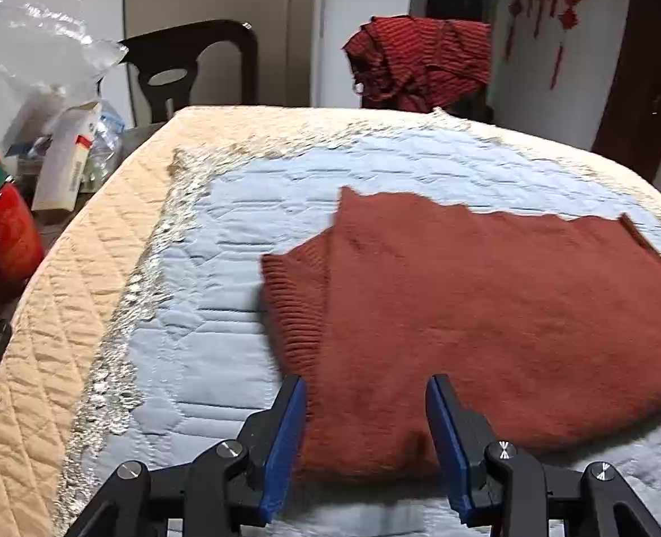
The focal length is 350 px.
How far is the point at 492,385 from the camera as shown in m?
0.143

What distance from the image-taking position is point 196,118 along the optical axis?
1.695ft

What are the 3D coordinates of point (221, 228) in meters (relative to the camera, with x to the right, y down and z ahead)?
(-0.086, -0.032, 0.262)

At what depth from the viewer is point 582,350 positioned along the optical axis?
154 millimetres

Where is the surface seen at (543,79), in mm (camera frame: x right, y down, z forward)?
(1780, -1686, 2285)

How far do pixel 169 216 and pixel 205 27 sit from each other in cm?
60.4

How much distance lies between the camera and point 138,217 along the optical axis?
295 mm

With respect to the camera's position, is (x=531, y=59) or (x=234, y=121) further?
(x=531, y=59)

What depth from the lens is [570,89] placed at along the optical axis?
1.973m

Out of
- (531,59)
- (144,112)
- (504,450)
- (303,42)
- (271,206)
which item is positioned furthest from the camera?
(531,59)

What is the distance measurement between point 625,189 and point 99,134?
77.2cm

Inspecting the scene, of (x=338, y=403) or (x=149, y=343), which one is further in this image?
(x=149, y=343)

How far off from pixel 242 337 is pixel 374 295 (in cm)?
7.6

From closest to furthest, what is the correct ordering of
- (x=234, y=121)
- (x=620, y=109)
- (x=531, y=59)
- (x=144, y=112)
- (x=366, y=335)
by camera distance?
(x=366, y=335), (x=234, y=121), (x=144, y=112), (x=620, y=109), (x=531, y=59)

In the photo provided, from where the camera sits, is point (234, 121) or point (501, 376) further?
point (234, 121)

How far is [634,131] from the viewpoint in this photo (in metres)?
1.808

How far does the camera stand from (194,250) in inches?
9.49

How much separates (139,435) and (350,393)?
10.6 centimetres

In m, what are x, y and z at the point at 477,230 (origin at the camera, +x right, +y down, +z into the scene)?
(0.113, -0.030, 0.251)

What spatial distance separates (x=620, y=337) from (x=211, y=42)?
0.848 m

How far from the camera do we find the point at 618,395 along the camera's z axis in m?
0.131

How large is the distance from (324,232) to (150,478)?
0.643 feet

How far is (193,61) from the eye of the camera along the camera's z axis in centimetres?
64.6
